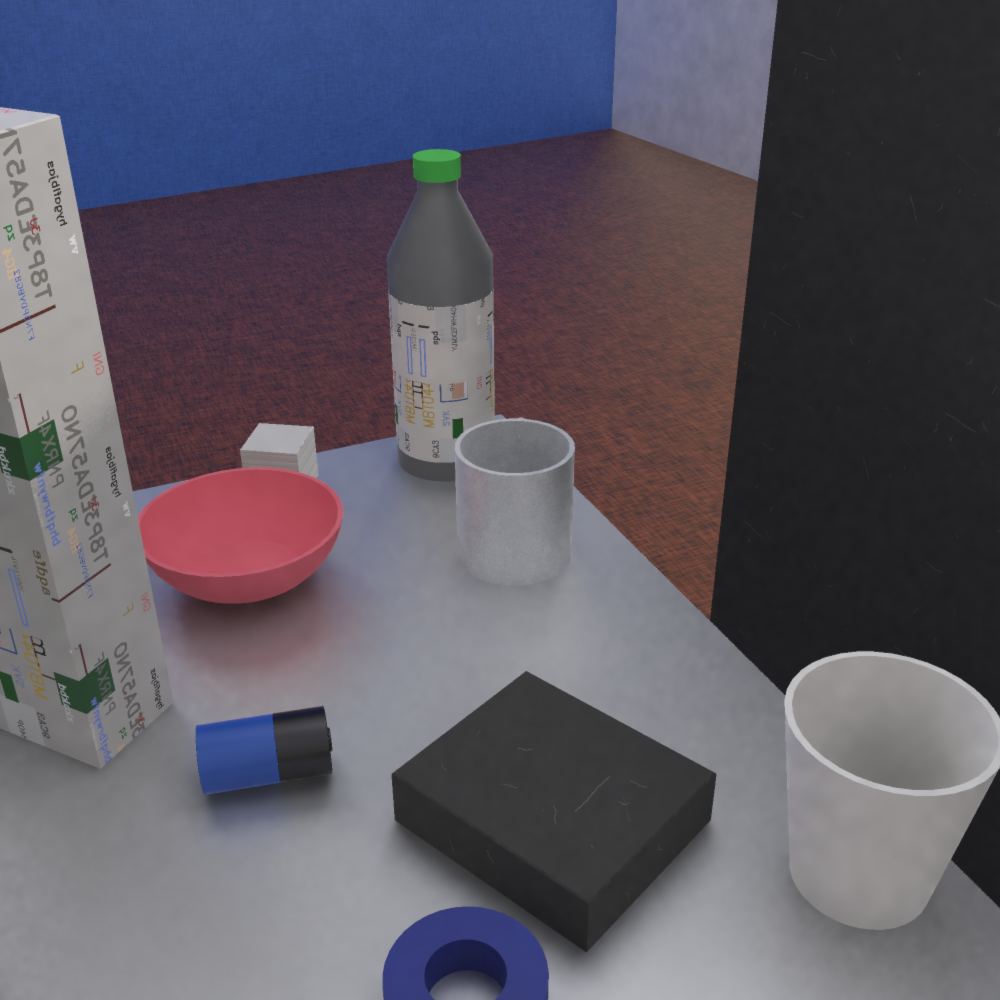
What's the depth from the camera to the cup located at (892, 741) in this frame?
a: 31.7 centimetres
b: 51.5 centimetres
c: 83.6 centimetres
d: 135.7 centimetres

b

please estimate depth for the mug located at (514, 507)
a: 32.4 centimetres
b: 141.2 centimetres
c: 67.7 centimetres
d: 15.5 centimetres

c

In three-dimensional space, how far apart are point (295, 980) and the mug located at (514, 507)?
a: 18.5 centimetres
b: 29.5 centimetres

b

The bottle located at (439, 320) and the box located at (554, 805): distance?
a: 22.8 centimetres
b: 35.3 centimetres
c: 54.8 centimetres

b

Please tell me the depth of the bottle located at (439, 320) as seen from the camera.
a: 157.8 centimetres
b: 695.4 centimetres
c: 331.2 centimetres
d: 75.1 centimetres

d

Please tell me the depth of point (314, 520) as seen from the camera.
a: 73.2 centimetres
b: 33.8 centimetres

a

